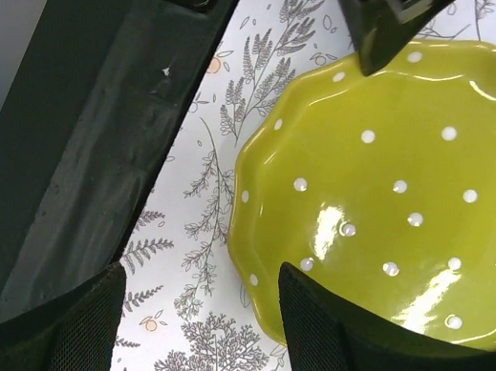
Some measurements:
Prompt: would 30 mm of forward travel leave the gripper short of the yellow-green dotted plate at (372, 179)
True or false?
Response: true

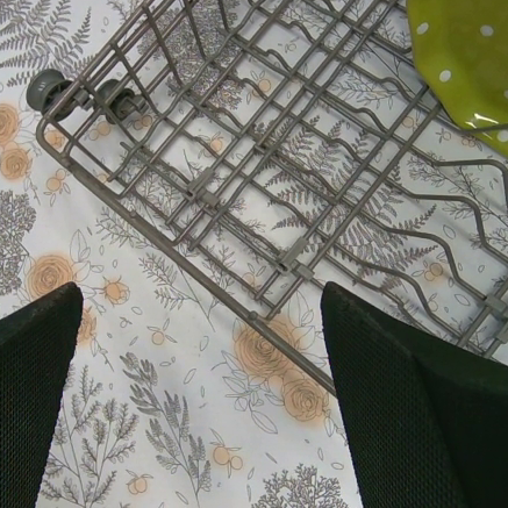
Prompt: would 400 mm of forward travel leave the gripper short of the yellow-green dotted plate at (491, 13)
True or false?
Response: false

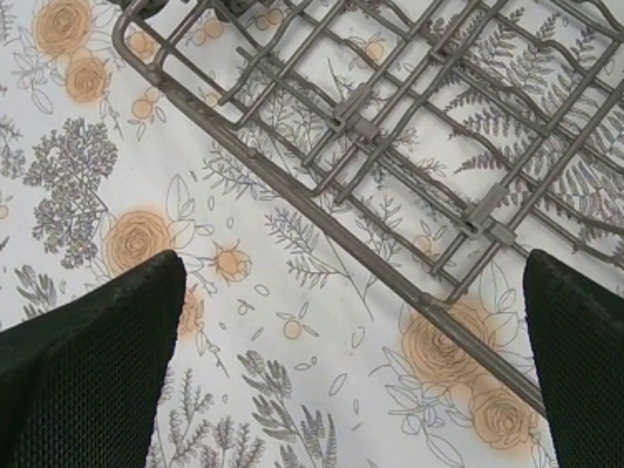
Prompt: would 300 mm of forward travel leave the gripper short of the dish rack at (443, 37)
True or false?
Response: false

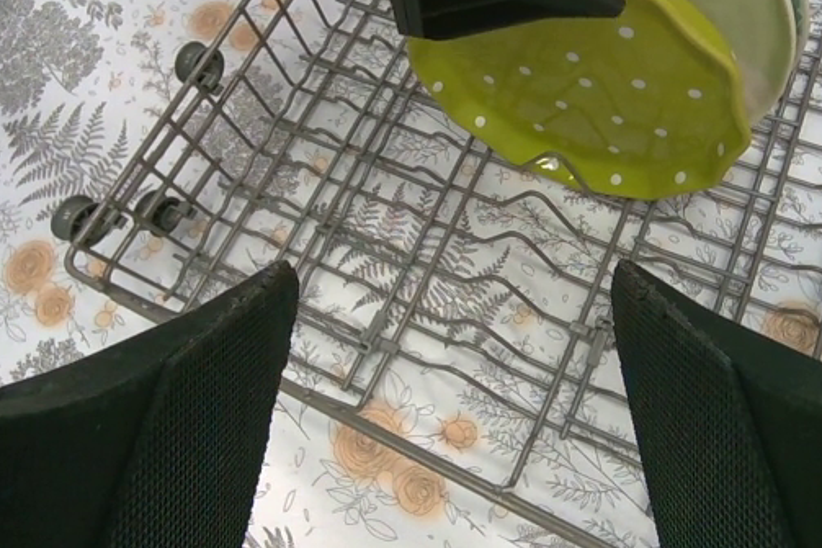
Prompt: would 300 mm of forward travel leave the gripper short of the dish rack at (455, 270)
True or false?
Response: false

